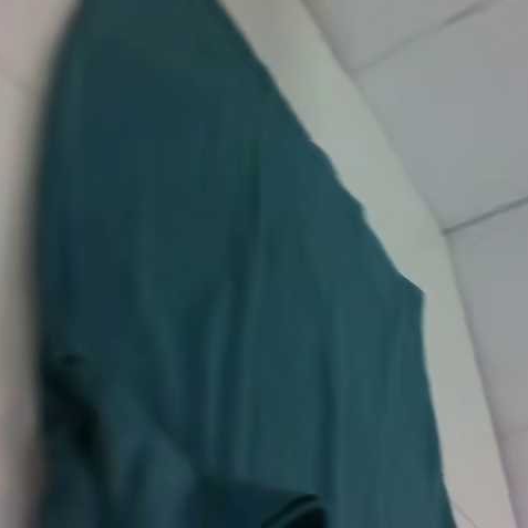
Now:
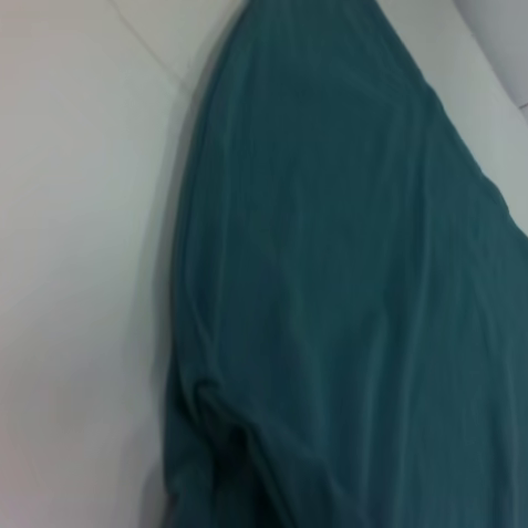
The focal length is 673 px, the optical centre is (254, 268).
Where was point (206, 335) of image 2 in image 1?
[66, 319]
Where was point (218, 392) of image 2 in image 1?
[80, 368]
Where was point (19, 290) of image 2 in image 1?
out of view
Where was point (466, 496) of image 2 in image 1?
[300, 429]
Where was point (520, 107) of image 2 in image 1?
[350, 73]
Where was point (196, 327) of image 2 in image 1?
[56, 313]
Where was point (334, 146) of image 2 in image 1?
[175, 131]
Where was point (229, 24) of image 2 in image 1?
[68, 20]
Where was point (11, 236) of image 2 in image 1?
out of view
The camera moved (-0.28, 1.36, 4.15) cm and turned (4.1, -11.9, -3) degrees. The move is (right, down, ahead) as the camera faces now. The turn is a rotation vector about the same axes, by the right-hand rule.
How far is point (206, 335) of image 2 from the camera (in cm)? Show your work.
Match in image 1: (66, 319)
Lens distortion: small
With the camera's turn undone = (66, 319) rotated by (-4.1, 11.9, 3) degrees = (206, 359)
Shift in y = 359 − 335 = 24 px
Pixels from centre = 359 − 268 = 91 px
Depth = (focal length × move down − pixels from centre × move ahead) / shift = (673 × 1.36 − 91 × 4.15) / 24 = (915.28 − 377.65) / 24 = 537.63 / 24 = 22.4 cm
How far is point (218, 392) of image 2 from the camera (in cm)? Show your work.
Match in image 1: (80, 368)
Lens distortion: small
With the camera's turn undone = (80, 368) rotated by (-4.1, 11.9, 3) degrees = (216, 408)
Shift in y = 408 − 392 = 16 px
Pixels from centre = 408 − 268 = 140 px
Depth = (focal length × move down − pixels from centre × move ahead) / shift = (673 × 1.36 − 140 × 4.15) / 16 = (915.28 − 581) / 16 = 334.28 / 16 = 20.9 cm
